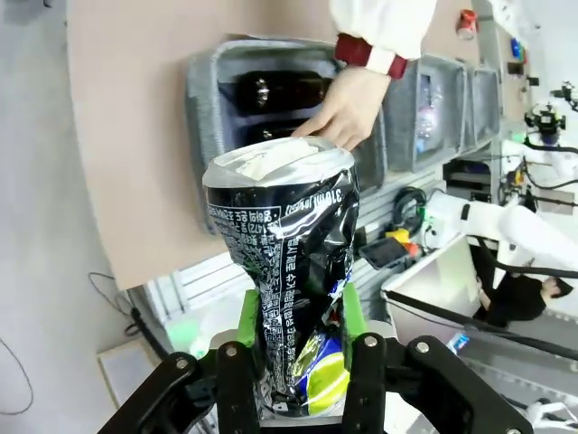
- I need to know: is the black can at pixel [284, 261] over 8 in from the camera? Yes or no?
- no
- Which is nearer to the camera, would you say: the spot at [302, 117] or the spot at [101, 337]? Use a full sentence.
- Between the spot at [302, 117] and the spot at [101, 337], the one more in the foreground is the spot at [302, 117].
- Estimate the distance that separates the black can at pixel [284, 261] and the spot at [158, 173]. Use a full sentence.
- The spot at [158, 173] lies at a distance from the black can at pixel [284, 261] of about 11.8 in.
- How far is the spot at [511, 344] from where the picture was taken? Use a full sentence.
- The spot at [511, 344] is at a depth of 117.3 in.
